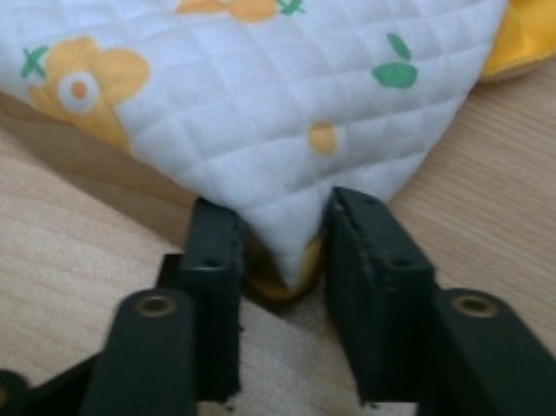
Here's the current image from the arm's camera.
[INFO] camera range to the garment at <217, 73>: 86 millimetres
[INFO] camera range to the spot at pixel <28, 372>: 98 millimetres
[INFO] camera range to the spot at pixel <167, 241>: 114 millimetres
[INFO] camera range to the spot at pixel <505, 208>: 125 millimetres
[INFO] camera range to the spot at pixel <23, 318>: 102 millimetres
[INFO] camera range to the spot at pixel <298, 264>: 90 millimetres
